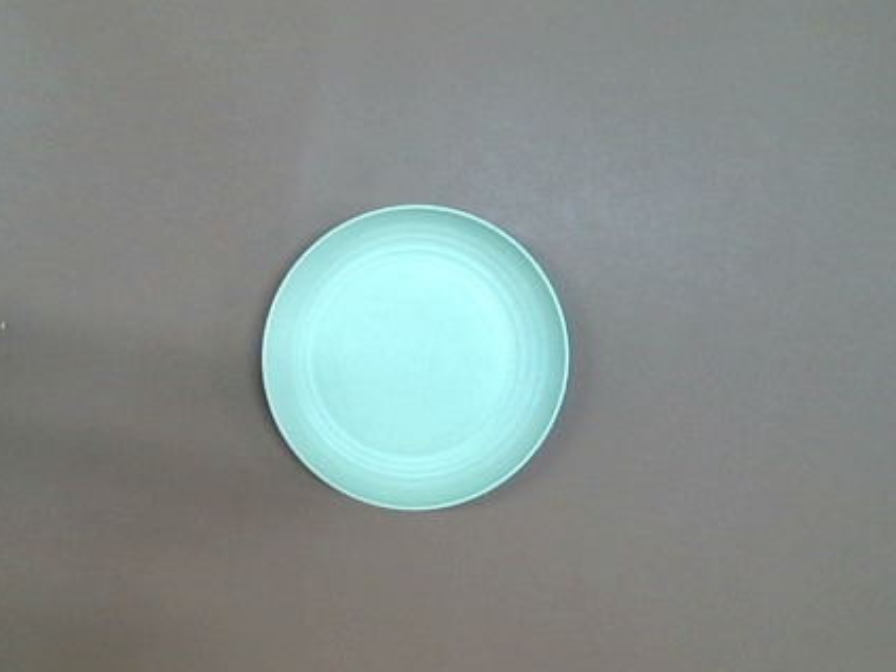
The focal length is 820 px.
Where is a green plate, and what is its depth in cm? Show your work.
Pixel: (413, 360)
Endpoints: (306, 467), (523, 250)
Size in pixels = sqrt((523 - 306)**2 + (467 - 250)**2) = 307 px
True size ~ 22.5 cm
Depth = focal length * true size / size in pixels = 820 * 22.5 / 307 = 60.1 cm
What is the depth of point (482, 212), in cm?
60.1
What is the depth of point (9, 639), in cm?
66.7
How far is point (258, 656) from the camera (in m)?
0.663
